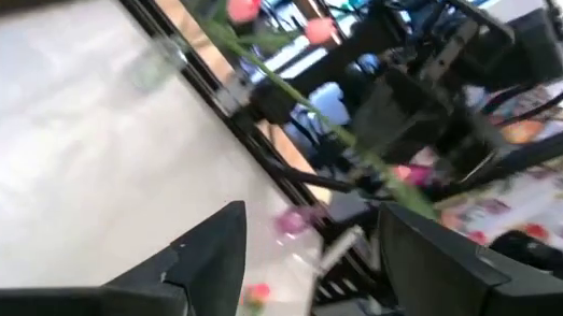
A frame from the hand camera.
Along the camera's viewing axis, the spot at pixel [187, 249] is 2.9 in out.
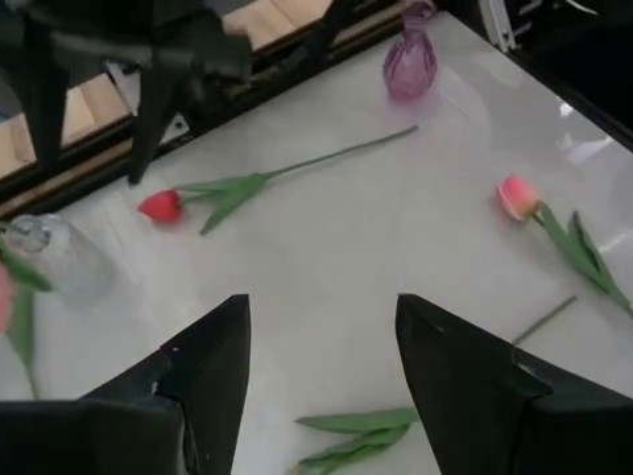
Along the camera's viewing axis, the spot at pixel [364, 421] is 14.1 in out.
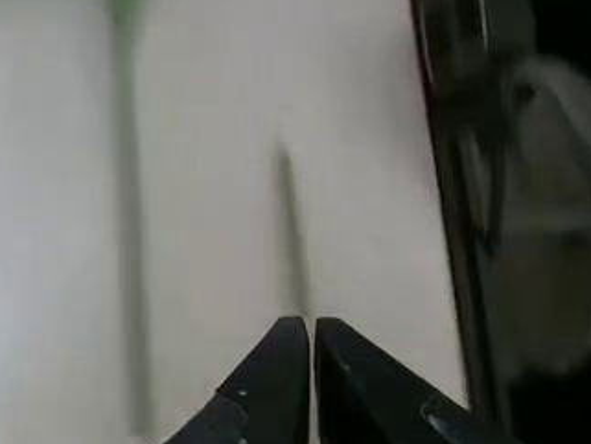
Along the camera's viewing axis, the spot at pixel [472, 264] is 11.6 in out.
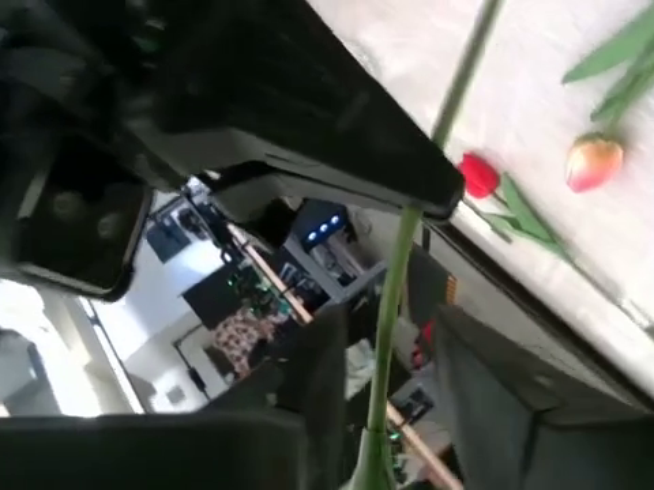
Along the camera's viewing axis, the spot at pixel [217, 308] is 158.0 in out.
